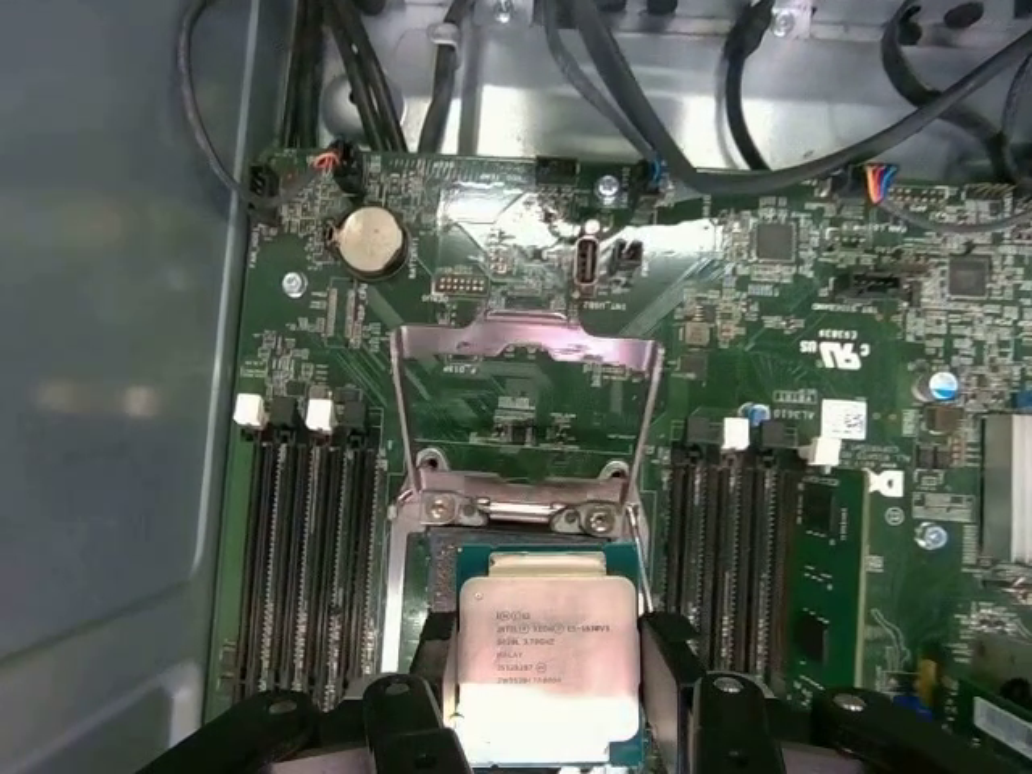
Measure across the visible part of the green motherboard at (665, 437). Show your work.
True size ~ 22.3 cm
Endpoints: (233, 433), (981, 440)
Size in the image = sqrt((981 - 233)**2 + (440 - 433)**2) = 748 px
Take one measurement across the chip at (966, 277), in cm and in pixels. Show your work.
True size ~ 1.2 cm
Endpoints: (948, 277), (989, 277)
Size in the image = 989 - 948 = 41 px
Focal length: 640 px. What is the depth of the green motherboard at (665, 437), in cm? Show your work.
Distance from the camera = focal length * true size / size in the image = 640 * 22.3 / 748 = 19.1 cm
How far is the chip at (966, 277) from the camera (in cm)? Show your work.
Distance from the camera = focal length * true size / size in the image = 640 * 1.2 / 41 = 18.7 cm
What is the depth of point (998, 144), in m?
0.190
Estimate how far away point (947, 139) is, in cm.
20.5
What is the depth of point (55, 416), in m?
0.128
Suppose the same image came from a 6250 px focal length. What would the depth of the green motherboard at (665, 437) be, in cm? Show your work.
Distance from the camera = focal length * true size / size in the image = 6250 * 22.3 / 748 = 186.3 cm
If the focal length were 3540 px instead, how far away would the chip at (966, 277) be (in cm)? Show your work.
Distance from the camera = focal length * true size / size in the image = 3540 * 1.2 / 41 = 103.6 cm
